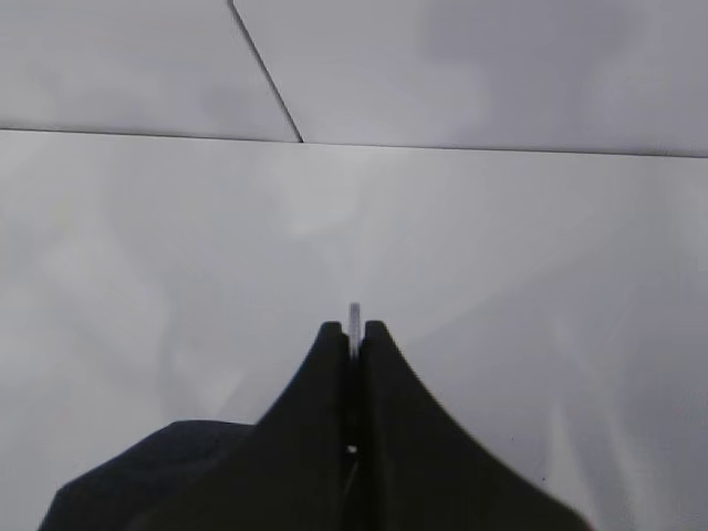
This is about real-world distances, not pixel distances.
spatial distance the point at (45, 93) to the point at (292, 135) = 18.5 centimeters
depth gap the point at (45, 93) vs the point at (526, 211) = 7.3 centimeters
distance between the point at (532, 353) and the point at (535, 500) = 23.7 centimeters
